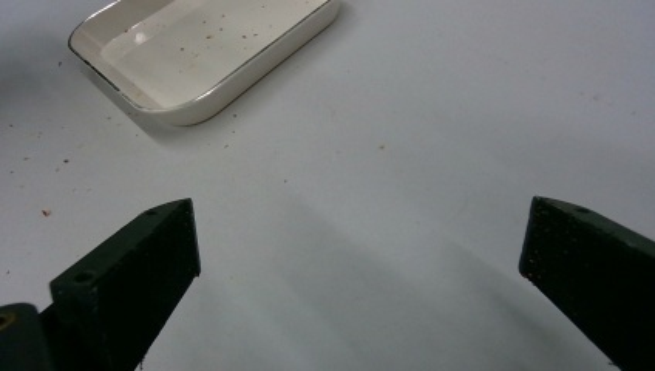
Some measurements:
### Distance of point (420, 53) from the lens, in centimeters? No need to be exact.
Around 18 centimeters.

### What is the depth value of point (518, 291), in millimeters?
Around 110 millimeters.

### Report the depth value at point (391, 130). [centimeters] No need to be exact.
Around 16 centimeters.

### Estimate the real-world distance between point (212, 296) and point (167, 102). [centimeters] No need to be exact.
Around 12 centimeters.

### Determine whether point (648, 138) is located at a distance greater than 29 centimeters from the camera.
No.

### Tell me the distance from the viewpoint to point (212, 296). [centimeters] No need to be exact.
Around 13 centimeters.

